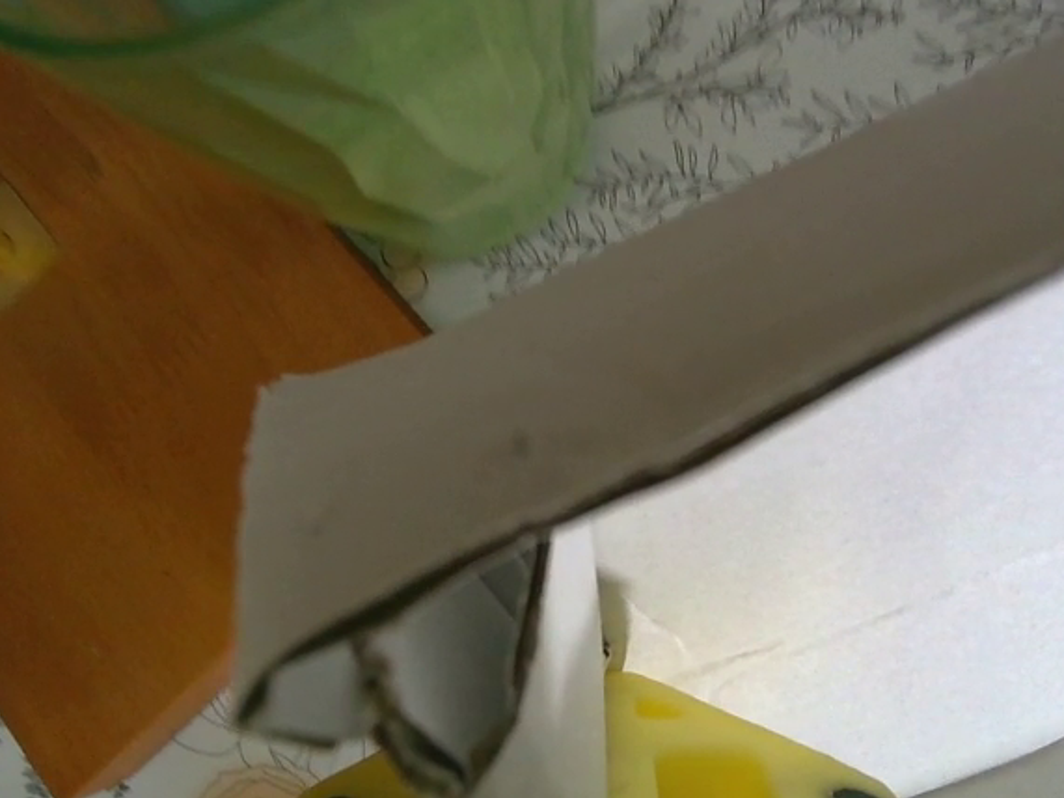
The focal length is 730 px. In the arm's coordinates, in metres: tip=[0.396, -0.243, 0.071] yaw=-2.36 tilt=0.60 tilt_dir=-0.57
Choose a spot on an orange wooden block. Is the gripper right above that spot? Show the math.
Orange wooden block: pixel (150, 289)
Where the gripper would land: (624, 668)
Offset right in the picture ≈ -0.098 m
Offset up in the picture ≈ 0.077 m
Picture right, in the arm's axes = (cos(yaw), sin(yaw)) = (cos(-2.36), sin(-2.36)) = (-0.710, -0.704)
Picture up, in the arm's axes = (-sin(yaw), cos(yaw)) = (0.704, -0.710)
Move = offset right · picture right + offset up · picture up = -0.098 · (-0.710, -0.704) + 0.077 · (0.704, -0.710) = (0.124, 0.014) m
Target = tip + move = (0.396, -0.243) + (0.124, 0.014) = (0.520, -0.229) m
Distance to move = √(0.124² + 0.014²) = 0.125 m
Lined up (within 0.02 m)? 0.125 ≥ 0.02, so no
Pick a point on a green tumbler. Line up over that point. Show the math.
Green tumbler: pixel (427, 122)
Where the gripper would land: (624, 668)
Offset right in the picture ≈ -0.019 m
Offset up in the picture ≈ 0.078 m
Picture right, in the arm's axes = (cos(yaw), sin(yaw)) = (cos(-2.36), sin(-2.36)) = (-0.710, -0.704)
Picture up, in the arm's axes = (-sin(yaw), cos(yaw)) = (0.704, -0.710)
Move = offset right · picture right + offset up · picture up = -0.019 · (-0.710, -0.704) + 0.078 · (0.704, -0.710) = (0.068, -0.042) m
Target = tip + move = (0.396, -0.243) + (0.068, -0.042) = (0.464, -0.285) m
Distance to move = √(0.068² + (-0.042)²) = 0.080 m
Already lined up (within 0.02 m)? 0.080 ≥ 0.02, so no
